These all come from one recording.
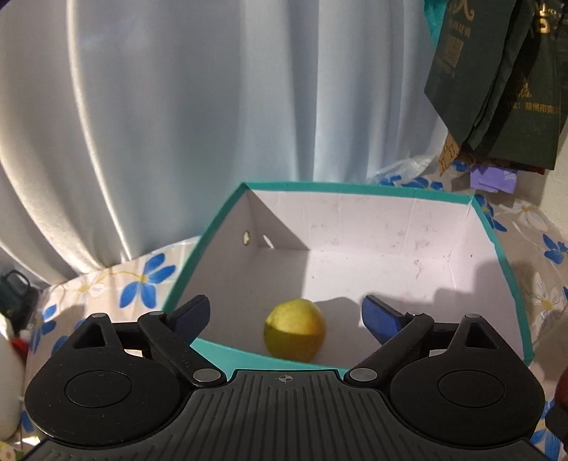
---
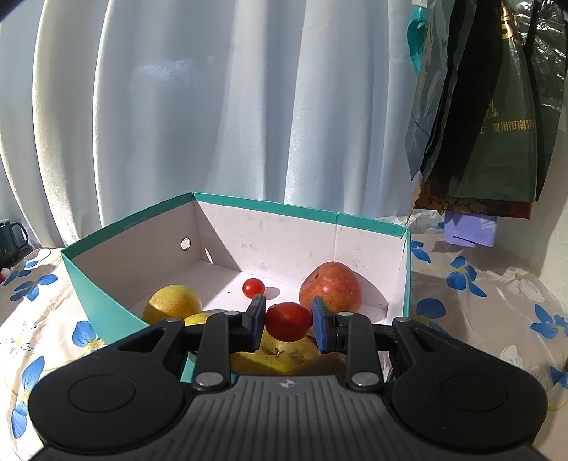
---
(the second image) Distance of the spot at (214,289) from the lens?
32.8 cm.
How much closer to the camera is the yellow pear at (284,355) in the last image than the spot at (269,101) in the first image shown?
18.5 cm.
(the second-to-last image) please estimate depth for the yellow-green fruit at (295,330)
22.2 cm.
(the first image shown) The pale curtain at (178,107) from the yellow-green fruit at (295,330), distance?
30.1 cm.
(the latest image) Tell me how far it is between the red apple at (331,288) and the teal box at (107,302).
19.0 cm.
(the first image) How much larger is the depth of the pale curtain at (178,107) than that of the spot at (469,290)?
5.0 cm.
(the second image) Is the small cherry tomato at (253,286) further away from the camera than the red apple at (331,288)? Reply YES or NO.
YES.
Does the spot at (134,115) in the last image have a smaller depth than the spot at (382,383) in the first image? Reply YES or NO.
NO.
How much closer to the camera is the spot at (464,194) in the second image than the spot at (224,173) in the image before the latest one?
13.3 cm.
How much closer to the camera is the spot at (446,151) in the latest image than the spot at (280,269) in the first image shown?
8.0 cm.
